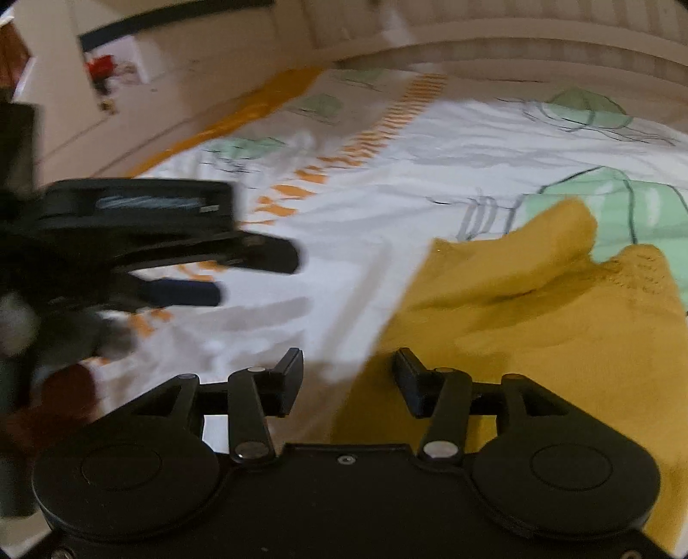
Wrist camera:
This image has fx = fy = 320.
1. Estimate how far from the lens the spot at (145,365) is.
24.0 centimeters or so.
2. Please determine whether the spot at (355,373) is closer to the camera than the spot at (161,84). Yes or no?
Yes.
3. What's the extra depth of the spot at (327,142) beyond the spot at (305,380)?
Looks like 39.7 centimeters.
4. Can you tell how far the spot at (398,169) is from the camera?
I'd estimate 40.0 centimeters.
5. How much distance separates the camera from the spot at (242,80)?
81.5 centimeters.
